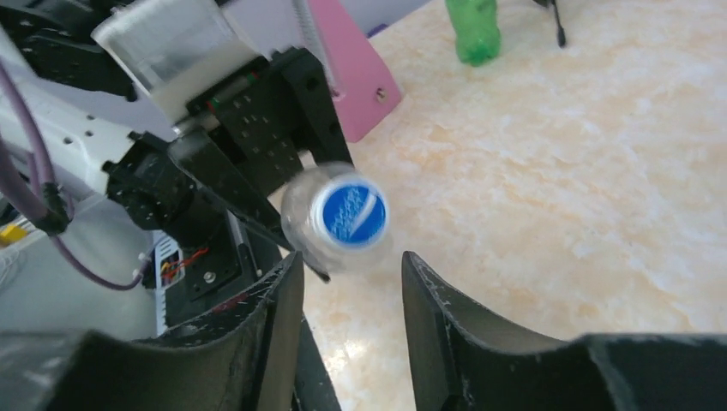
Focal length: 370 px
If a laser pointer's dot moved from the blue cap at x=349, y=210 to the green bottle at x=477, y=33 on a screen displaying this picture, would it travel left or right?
right
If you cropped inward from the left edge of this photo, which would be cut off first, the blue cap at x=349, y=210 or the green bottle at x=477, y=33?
the blue cap
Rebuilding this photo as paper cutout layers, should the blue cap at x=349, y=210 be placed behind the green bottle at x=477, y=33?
no
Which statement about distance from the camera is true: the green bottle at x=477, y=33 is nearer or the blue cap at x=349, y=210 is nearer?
the blue cap is nearer
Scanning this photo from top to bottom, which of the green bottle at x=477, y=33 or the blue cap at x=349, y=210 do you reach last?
the blue cap
